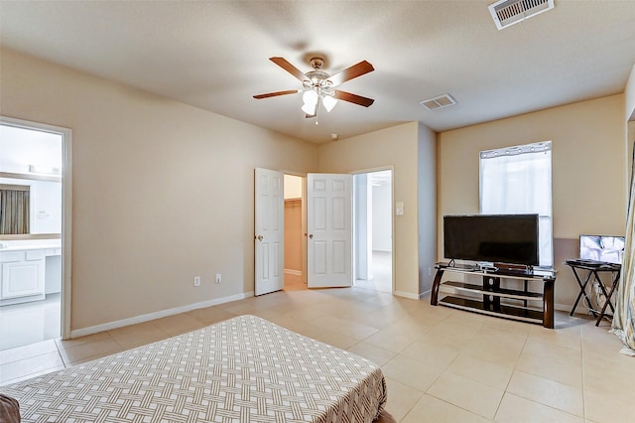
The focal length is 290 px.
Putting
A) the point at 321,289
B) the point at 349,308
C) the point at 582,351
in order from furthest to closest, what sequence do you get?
the point at 321,289 → the point at 349,308 → the point at 582,351

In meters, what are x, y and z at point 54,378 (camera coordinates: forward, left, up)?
(1.29, 1.18, -0.75)

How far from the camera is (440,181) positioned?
501 cm

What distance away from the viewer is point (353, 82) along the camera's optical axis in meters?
3.22

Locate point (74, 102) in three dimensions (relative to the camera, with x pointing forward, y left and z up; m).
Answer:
(2.99, 2.50, 1.12)

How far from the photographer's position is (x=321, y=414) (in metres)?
1.09

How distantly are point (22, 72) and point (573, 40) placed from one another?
4.91m

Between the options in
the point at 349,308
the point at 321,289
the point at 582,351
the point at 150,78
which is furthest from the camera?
the point at 321,289

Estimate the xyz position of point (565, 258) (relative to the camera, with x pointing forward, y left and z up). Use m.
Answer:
(3.82, -3.27, -0.62)

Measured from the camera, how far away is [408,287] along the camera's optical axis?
457 centimetres

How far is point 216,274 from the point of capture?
4.14 metres

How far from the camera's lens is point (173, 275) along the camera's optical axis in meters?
3.71

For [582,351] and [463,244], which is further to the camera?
[463,244]

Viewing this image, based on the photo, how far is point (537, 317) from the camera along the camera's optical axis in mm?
3455

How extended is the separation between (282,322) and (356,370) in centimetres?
219

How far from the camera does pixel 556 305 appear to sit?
3.88m

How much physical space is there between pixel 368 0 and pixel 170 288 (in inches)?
146

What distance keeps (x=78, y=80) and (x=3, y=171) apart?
248cm

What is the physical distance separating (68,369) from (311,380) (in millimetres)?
1144

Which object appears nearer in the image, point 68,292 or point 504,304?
point 68,292

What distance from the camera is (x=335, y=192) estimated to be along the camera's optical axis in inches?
209

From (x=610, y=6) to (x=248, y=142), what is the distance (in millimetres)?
4079
